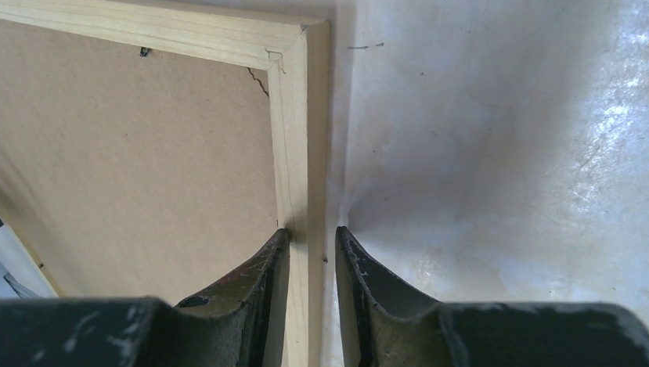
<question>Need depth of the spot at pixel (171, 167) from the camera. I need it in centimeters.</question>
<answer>19.1</answer>
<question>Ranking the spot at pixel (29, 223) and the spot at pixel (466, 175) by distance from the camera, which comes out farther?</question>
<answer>spot at pixel (29, 223)</answer>
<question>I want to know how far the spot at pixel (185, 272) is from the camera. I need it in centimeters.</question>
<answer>25.0</answer>
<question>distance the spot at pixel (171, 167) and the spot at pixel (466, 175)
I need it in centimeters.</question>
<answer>15.5</answer>
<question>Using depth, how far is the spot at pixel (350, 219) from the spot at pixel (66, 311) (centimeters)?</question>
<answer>11.9</answer>
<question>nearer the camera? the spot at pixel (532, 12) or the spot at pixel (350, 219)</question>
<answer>spot at pixel (532, 12)</answer>
